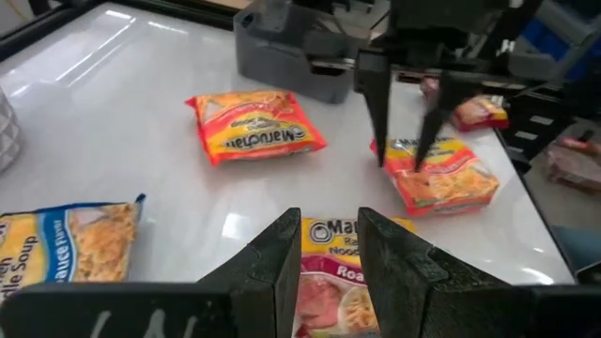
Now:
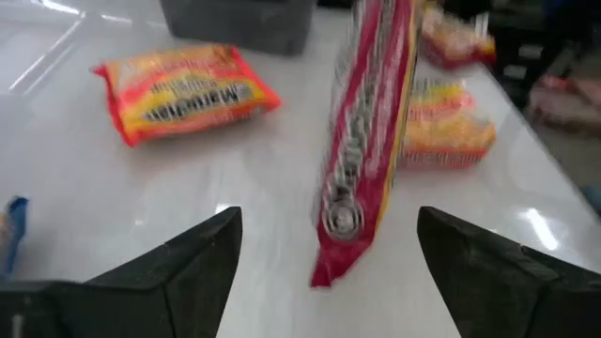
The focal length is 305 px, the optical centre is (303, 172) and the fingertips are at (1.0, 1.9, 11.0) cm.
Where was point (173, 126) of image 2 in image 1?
[245, 153]
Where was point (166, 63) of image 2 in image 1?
[242, 103]
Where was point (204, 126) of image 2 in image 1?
[267, 156]
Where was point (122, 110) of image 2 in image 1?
[208, 136]
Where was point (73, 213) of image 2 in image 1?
[169, 211]
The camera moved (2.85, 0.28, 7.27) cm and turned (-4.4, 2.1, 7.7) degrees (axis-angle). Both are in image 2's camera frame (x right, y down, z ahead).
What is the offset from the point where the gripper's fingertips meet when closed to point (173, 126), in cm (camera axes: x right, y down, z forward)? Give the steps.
In image 1: (245, 153)
Lens distortion: small
Without the rotation = (245, 153) rotated by (4.4, -2.1, -7.7) degrees = (229, 138)
Disparity in x = 229 - 173 = 56 px
Pixels from centre = 229 - 303 = -74 px
Depth = (focal length * move right - pixels from centre * move ahead) / disparity = (305 * 2.85 - (-74) * 7.27) / 56 = (869.25 - (-537.98)) / 56 = 1407.23 / 56 = 25.1 cm
Right of the camera = (x - centre x) * depth / focal length = (173 - 303) * 25.1 / 305 = -10.7 cm
Down from the camera = (y - centre y) * depth / focal length = (126 - 172) * 25.1 / 305 = -3.8 cm
From the fingertips = (right, down, depth) - fingertips = (-10.7, -3.8, 25.1) - (1.0, 1.9, 11.0) = (-11.7, -5.7, 14.1) cm
Between the fingers? no
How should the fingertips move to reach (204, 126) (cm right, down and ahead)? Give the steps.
In image 1: (267, 156)
Lens distortion: small
Without the rotation = (267, 156) rotated by (4.4, -2.1, -7.7) degrees = (252, 138)
Disparity in x = 252 - 204 = 48 px
Pixels from centre = 252 - 303 = -51 px
Depth = (focal length * move right - pixels from centre * move ahead) / disparity = (305 * 2.85 - (-51) * 7.27) / 48 = (869.25 - (-370.77)) / 48 = 1240.02 / 48 = 25.8 cm
Right of the camera = (x - centre x) * depth / focal length = (204 - 303) * 25.8 / 305 = -8.4 cm
Down from the camera = (y - centre y) * depth / focal length = (126 - 172) * 25.8 / 305 = -3.9 cm
From the fingertips = (right, down, depth) - fingertips = (-8.4, -3.9, 25.8) - (1.0, 1.9, 11.0) = (-9.4, -5.8, 14.8) cm
Between the fingers? no
